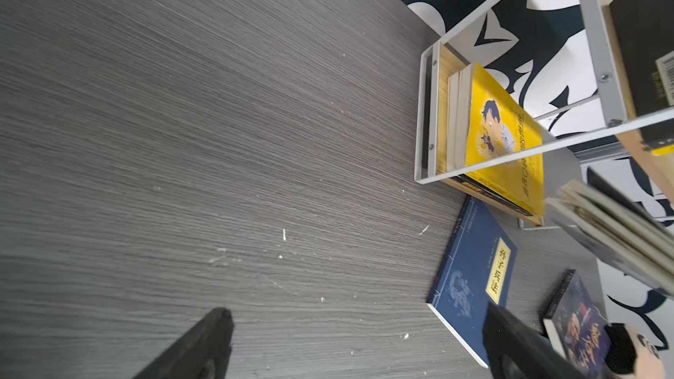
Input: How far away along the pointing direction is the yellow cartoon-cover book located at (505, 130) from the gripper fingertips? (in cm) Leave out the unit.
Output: 28.5
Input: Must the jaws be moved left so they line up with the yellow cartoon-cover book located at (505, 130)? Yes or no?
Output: No
